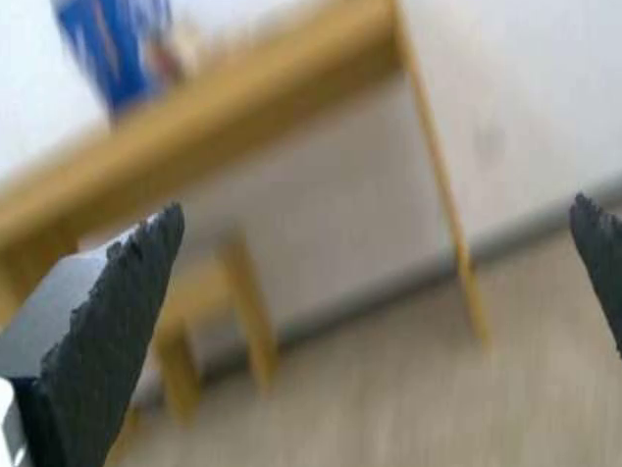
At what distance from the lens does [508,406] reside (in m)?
1.108

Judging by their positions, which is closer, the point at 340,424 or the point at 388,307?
the point at 340,424

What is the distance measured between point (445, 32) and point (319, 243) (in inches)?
28.57

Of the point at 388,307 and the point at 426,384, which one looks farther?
the point at 388,307

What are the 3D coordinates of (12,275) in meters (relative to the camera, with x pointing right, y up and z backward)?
(-0.993, -0.104, -1.644)

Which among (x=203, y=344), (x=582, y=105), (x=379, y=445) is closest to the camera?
(x=379, y=445)

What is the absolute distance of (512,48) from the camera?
61.41 inches

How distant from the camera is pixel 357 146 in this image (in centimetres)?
171.9

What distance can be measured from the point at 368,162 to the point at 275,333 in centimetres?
63.2

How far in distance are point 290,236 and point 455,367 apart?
0.740 metres

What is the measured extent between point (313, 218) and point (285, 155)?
0.203 m

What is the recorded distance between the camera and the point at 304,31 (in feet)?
3.942

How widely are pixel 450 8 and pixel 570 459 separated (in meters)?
1.126

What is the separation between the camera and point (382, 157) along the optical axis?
170.9cm

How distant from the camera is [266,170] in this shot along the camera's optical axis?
1.783 m

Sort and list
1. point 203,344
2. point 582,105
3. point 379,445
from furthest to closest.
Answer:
point 203,344
point 582,105
point 379,445

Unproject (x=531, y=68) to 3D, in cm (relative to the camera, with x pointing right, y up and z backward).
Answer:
(74.9, 42.2, -156.0)

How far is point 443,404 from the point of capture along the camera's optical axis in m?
1.234

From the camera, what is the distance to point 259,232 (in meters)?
1.846

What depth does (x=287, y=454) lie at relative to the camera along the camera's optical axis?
1.401m

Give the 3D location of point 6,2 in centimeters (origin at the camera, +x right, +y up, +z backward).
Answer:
(-112.0, 64.1, -180.4)

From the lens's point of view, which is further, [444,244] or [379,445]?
[444,244]

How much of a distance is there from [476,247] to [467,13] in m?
0.616
